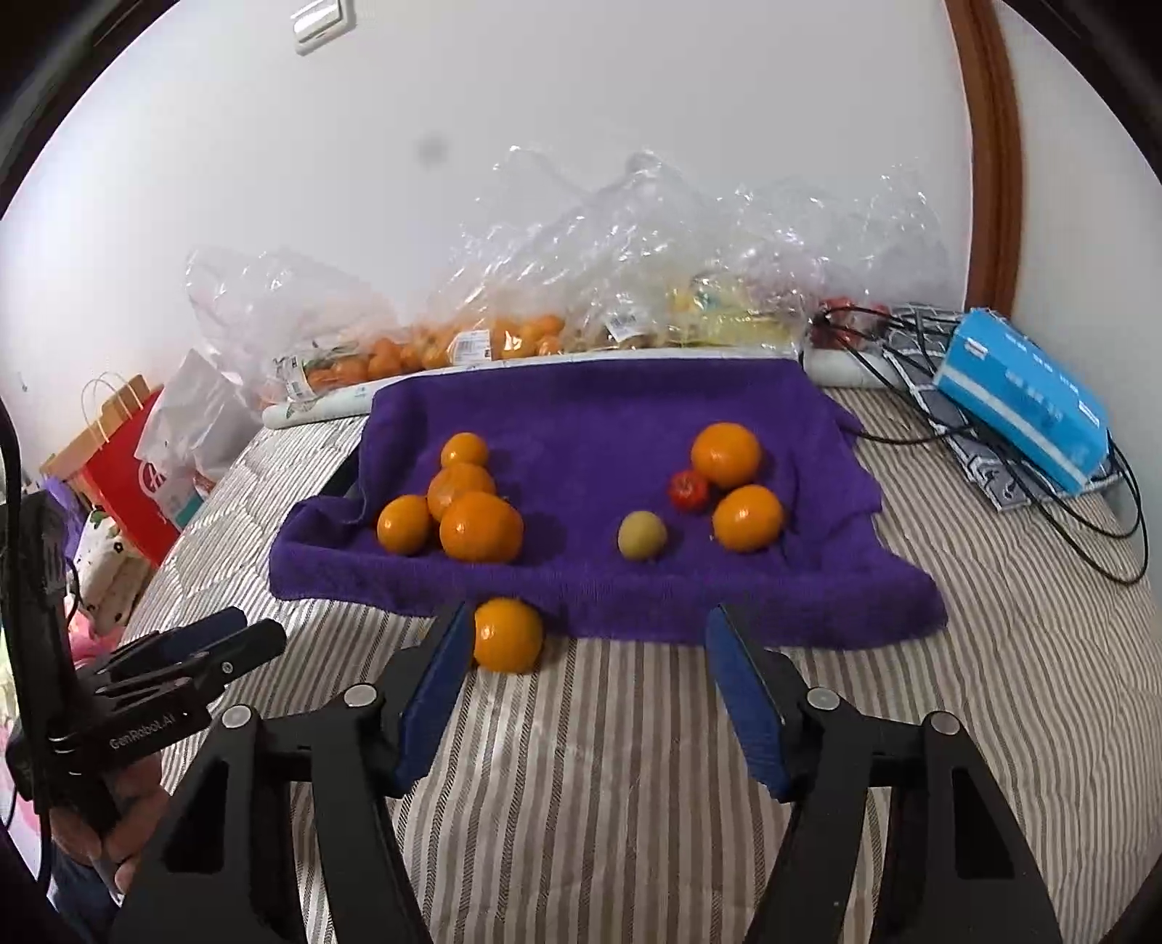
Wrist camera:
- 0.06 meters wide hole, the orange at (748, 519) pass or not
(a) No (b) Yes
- (b) Yes
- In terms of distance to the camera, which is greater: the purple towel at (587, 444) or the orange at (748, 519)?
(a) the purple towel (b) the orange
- (a) the purple towel
